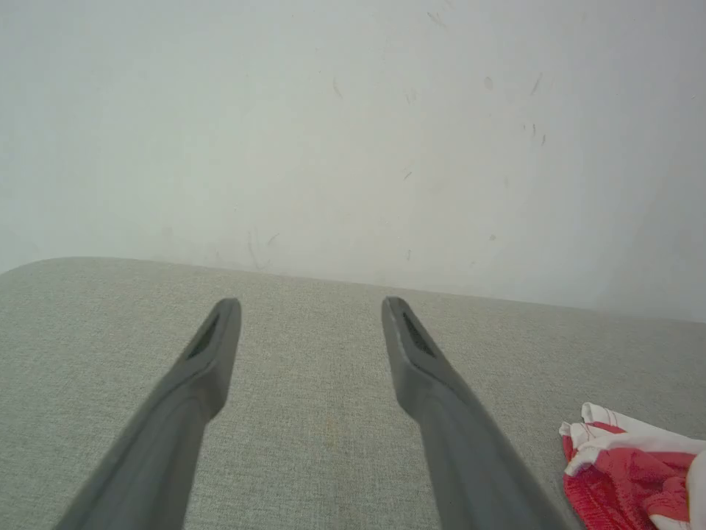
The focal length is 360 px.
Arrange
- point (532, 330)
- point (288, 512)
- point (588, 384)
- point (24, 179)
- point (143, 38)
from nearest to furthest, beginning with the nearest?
point (288, 512)
point (588, 384)
point (532, 330)
point (143, 38)
point (24, 179)

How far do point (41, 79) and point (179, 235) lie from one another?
298mm

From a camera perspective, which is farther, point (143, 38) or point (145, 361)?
point (143, 38)

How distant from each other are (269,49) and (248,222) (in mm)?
252

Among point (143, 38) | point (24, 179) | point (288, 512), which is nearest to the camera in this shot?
point (288, 512)

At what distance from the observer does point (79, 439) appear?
0.678ft

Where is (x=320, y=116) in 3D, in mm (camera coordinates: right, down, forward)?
(-48, -212, 522)

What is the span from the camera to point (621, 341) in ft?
1.342

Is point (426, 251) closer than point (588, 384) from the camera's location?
No

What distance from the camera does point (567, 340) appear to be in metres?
0.393

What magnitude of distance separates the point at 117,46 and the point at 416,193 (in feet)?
1.569

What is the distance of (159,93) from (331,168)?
27.2 cm

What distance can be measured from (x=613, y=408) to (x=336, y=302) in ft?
0.882

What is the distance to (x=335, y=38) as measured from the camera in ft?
1.580

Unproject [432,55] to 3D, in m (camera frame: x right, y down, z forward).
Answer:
(0.104, -0.276, 0.490)

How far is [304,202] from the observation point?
57.6cm

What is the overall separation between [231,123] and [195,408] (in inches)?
21.03

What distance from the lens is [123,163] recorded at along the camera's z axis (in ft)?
1.802

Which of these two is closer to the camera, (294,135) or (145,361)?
(145,361)

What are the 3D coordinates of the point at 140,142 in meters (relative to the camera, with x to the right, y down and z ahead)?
(-0.328, -0.190, 0.536)

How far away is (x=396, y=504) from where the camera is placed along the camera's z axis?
0.201m

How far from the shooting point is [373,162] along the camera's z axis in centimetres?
54.9

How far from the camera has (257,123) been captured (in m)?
0.525
